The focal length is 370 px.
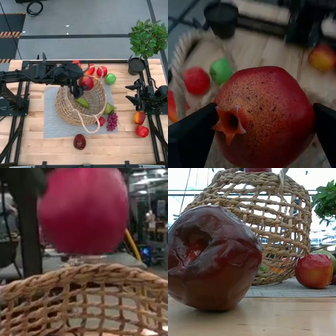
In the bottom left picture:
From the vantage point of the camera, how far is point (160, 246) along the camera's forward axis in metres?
5.613

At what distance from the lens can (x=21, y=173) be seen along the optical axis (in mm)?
335

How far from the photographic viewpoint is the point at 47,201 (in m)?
0.314

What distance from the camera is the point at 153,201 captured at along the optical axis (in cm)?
562.9

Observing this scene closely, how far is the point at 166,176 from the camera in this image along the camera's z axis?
18.427ft

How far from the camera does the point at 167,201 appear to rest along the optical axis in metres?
5.622
